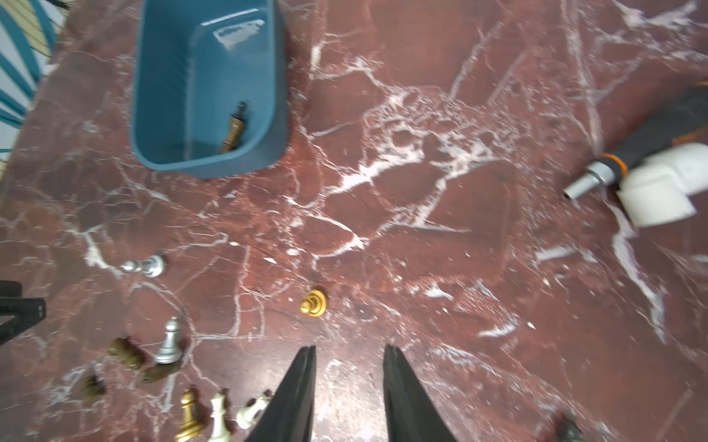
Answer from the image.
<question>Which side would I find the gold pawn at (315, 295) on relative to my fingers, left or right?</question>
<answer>left</answer>
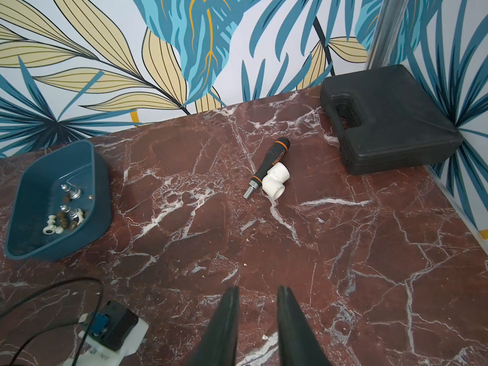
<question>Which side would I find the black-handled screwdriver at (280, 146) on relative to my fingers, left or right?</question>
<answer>right</answer>
